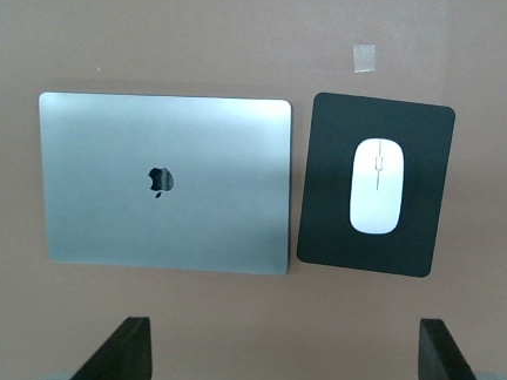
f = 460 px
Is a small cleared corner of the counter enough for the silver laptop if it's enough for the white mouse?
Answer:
No.
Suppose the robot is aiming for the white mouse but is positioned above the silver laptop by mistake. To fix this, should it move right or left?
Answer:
Right.
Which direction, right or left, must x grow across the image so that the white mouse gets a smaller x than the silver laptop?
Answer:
Left.
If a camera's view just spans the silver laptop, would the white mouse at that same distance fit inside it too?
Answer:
Yes.
